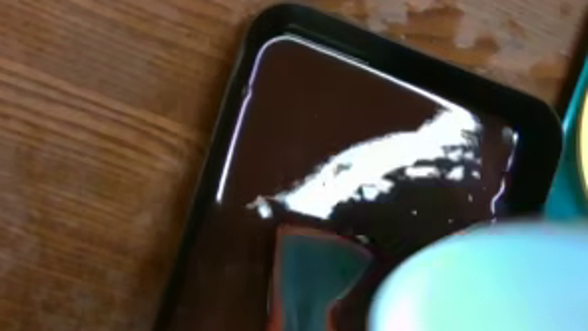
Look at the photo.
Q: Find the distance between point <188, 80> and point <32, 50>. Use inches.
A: The distance is about 3.1 in.
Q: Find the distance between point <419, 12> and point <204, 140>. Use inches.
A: The distance is about 5.8 in.
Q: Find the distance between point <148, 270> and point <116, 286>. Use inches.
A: The distance is about 0.7 in.
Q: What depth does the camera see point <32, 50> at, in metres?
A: 0.364 m, roughly.
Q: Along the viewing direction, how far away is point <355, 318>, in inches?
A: 14.7 in from the camera.
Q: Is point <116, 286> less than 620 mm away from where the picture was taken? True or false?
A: true
